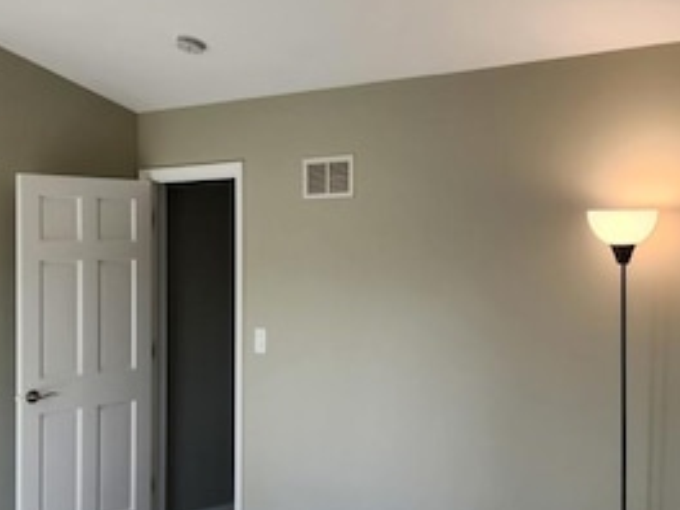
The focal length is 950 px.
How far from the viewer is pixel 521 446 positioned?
12.6ft

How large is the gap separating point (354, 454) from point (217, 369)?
1715 millimetres

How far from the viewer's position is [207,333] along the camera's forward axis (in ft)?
19.6

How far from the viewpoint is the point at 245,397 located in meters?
5.05

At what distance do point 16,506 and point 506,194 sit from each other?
2970 millimetres

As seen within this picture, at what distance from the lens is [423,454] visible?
4197 millimetres

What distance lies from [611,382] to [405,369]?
1.06 metres

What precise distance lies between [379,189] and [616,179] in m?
1.23

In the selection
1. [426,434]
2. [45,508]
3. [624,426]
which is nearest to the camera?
[624,426]

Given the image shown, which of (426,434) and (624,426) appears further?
(426,434)

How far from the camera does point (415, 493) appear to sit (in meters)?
4.23

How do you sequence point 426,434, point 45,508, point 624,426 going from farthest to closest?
1. point 45,508
2. point 426,434
3. point 624,426

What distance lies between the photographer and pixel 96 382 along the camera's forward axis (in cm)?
526

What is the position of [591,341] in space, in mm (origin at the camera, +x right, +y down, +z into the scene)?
(984, 337, 3594)

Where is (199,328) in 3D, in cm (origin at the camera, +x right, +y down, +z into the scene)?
(-81, 44, 593)

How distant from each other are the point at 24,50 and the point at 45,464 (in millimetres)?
2098

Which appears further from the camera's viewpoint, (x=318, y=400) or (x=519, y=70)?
(x=318, y=400)

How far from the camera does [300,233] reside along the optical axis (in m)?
4.77

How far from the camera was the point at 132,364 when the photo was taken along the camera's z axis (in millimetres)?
5428

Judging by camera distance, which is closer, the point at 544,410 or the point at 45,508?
the point at 544,410

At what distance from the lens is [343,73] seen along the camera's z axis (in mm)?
4419

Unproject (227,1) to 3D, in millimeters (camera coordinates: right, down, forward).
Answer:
(-438, -1038, 4007)

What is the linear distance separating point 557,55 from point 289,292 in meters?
1.86
